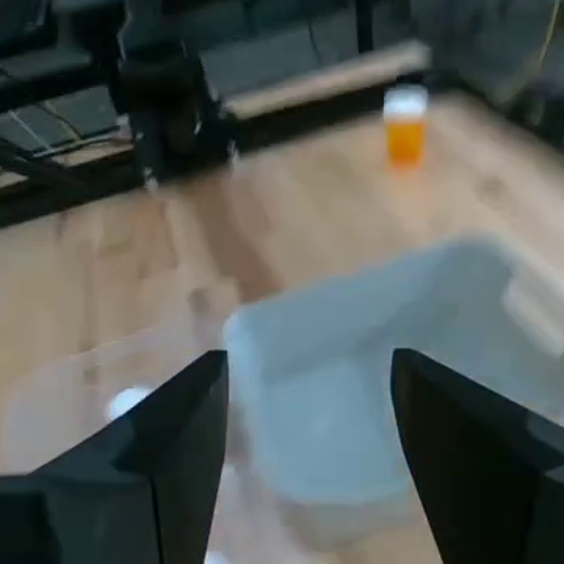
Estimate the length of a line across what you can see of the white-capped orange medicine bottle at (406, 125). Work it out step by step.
Actual span ≈ 4.3 cm
Edges: (386, 124), (425, 127)
Apparent span = √((425 - 386)² + (127 - 124)²) = 39 px
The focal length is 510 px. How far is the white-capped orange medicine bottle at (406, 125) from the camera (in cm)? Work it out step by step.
Distance = focal length × actual span / apparent span = 510 × 4.3 / 39 = 56.2 cm
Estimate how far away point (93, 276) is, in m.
0.519
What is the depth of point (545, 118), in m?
0.588
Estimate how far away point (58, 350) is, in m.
0.449
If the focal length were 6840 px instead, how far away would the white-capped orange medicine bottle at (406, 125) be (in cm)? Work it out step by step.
Distance = focal length × actual span / apparent span = 6840 × 4.3 / 39 = 754.2 cm
